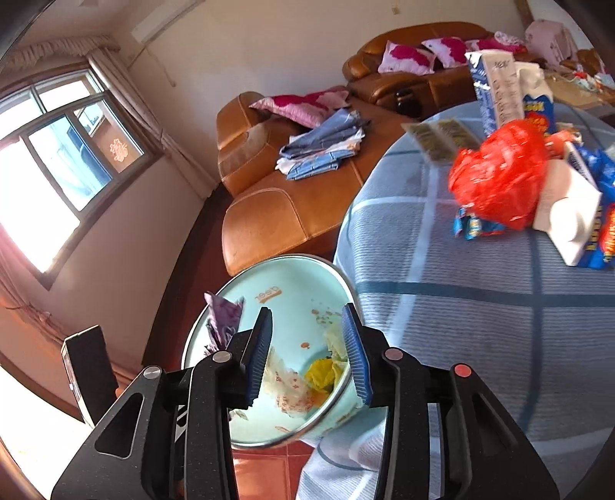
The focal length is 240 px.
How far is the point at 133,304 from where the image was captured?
1268 millimetres

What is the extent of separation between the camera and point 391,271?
0.181m

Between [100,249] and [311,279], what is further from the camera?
[100,249]

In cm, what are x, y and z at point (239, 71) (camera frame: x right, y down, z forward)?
(-66.8, -187.0, 186.1)

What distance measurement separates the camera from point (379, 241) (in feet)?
0.684

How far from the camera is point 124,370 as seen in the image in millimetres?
965

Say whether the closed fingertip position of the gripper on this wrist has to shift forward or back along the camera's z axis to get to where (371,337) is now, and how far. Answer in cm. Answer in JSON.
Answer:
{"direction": "back", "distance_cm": 4.0}

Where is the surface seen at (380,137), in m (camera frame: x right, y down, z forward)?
(0.296, -0.448, 0.816)

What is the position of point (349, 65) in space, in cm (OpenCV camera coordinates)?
(43.3, -180.3, 174.0)

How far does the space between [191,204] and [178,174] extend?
380 millimetres

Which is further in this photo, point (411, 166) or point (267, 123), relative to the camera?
point (267, 123)

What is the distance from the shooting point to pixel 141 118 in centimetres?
169.3

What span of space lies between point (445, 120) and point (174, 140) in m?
2.769

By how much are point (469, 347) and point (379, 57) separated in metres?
2.430

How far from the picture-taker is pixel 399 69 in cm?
139.4

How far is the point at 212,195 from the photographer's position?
2.511 meters

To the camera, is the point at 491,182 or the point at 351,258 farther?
the point at 351,258

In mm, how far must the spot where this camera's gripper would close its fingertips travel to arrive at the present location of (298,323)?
247

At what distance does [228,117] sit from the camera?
4.203ft

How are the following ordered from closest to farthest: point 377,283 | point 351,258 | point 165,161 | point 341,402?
point 341,402
point 377,283
point 351,258
point 165,161

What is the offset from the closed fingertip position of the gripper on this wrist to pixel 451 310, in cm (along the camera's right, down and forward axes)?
(9.7, 0.2, 0.4)

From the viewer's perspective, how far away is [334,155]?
0.821 m

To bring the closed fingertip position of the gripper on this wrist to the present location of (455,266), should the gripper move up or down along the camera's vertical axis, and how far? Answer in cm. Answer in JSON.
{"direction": "up", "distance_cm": 2.6}

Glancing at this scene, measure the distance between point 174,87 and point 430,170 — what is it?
9.234ft

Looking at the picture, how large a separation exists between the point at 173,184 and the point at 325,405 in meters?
2.473

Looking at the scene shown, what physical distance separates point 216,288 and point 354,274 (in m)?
1.366

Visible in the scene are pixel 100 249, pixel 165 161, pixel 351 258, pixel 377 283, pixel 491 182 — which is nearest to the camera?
pixel 491 182
